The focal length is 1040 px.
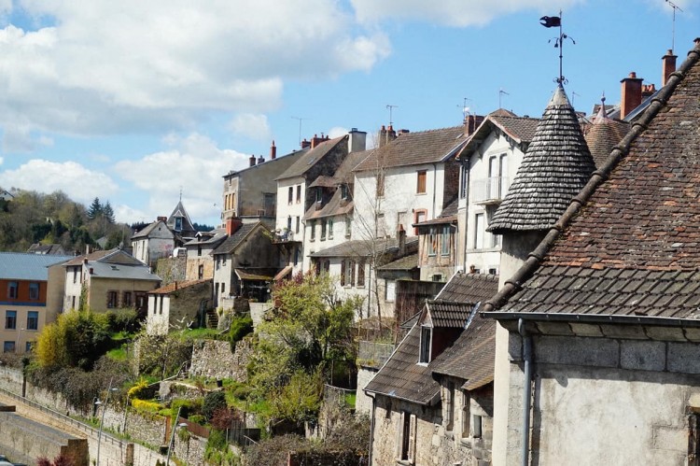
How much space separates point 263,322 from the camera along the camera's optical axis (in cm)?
5009

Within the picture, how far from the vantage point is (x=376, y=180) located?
193 feet

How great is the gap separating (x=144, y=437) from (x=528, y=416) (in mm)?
41892

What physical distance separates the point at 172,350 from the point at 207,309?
8147 millimetres

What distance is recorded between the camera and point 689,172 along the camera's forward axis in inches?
444

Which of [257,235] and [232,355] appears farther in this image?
[257,235]

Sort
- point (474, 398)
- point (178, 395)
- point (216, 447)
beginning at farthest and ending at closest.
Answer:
point (178, 395), point (216, 447), point (474, 398)

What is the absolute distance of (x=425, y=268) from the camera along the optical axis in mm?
49500

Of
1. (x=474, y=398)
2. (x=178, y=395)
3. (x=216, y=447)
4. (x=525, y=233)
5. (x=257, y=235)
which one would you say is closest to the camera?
(x=525, y=233)

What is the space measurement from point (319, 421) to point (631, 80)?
20170mm

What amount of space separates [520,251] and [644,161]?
2.01 meters

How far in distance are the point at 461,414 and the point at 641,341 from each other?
11172 mm

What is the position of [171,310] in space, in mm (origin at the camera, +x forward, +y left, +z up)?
(68125, 11654, -5051)

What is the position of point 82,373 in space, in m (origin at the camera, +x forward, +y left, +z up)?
(65.25, 16.70, -8.74)

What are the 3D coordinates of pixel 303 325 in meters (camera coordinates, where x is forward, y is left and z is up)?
(46.84, 2.07, -4.14)

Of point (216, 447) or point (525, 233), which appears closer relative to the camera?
point (525, 233)

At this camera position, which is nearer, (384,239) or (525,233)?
(525,233)

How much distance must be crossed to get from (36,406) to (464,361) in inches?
1976

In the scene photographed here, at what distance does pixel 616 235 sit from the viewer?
36.4ft

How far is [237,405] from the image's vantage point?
1842 inches

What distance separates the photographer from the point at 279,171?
79000 millimetres

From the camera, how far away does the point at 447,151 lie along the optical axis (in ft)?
178

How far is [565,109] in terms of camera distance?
13359mm
